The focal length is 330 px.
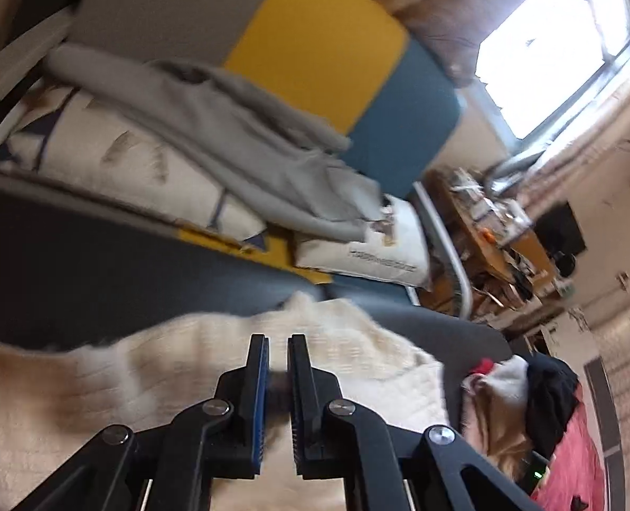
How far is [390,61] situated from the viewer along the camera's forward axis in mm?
742

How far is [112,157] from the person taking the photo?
409 mm

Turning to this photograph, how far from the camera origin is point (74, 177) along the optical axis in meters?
0.38

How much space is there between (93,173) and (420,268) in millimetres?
883

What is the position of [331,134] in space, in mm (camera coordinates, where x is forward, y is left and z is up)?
(711, -43, 279)

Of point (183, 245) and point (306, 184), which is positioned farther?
point (306, 184)

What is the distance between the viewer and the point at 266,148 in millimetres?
628

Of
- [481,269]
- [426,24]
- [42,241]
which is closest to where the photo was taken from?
[42,241]

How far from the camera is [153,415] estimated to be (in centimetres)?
19.2

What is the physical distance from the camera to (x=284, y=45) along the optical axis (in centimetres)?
62.6

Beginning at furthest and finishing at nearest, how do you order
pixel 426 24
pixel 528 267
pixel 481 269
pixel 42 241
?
pixel 528 267
pixel 481 269
pixel 426 24
pixel 42 241

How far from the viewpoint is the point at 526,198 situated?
1.52 meters

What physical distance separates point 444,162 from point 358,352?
1.34 metres

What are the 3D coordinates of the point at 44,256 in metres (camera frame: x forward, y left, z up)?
(0.207, 0.232, 0.000)

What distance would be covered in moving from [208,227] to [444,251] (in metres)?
0.74

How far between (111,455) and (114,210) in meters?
0.48

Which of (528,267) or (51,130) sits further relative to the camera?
(528,267)

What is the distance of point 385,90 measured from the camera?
79.5 cm

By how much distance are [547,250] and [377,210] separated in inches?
87.59

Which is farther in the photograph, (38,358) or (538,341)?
(538,341)

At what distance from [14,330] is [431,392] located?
0.49 m

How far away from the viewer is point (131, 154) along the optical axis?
1.420 feet

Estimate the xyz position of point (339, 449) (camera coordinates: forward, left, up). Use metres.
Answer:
(0.070, -0.007, -0.048)
